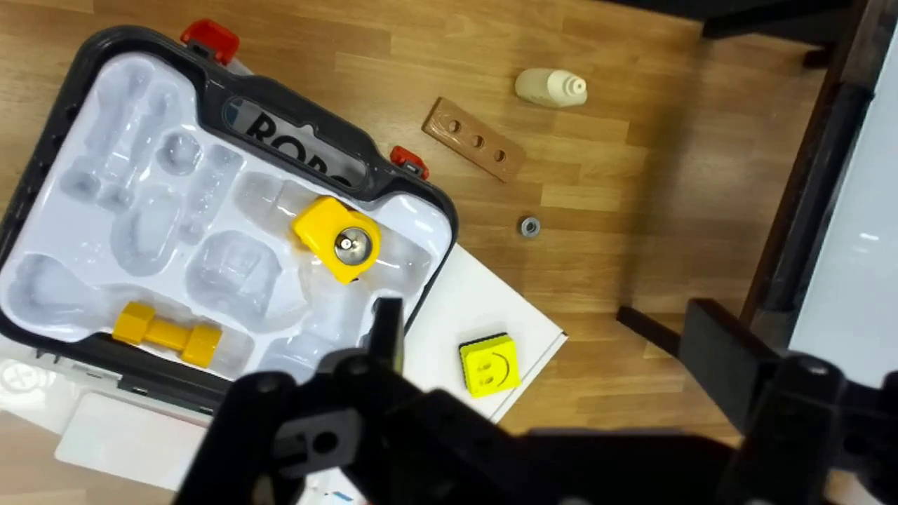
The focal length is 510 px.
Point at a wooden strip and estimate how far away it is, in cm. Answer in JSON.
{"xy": [484, 156], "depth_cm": 56.7}
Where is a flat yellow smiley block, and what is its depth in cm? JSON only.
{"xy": [491, 365], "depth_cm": 48.5}
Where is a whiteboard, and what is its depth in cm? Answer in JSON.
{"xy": [856, 280], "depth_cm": 44.9}
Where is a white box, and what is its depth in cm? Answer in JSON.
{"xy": [91, 256], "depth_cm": 35.1}
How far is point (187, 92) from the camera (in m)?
0.344
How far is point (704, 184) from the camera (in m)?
0.658
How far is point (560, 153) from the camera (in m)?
0.593
